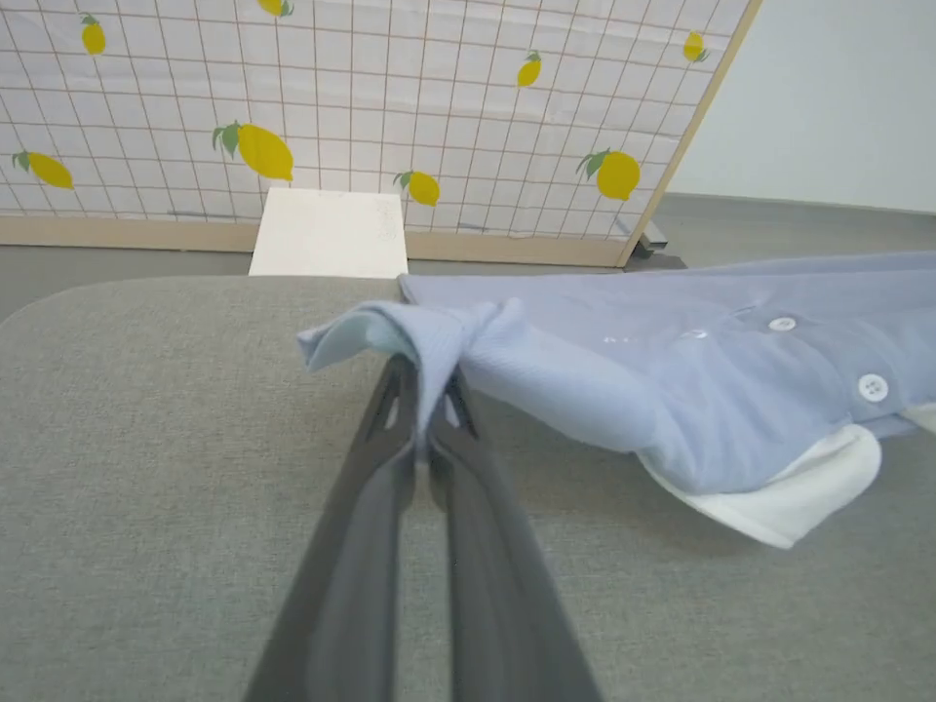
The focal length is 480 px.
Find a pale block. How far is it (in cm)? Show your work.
Position in the image: (331, 235)
Opposite edges: (259, 230), (404, 235)
Apparent size = √((404 − 259)² + (235 − 230)²) = 145 px
Real size ≈ 21.3 cm
Depth = focal length × real size ÷ apparent size = 480 × 21.3 ÷ 145 = 70.5 cm
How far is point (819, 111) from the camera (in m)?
0.91
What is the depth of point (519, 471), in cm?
23.6
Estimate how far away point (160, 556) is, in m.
0.20
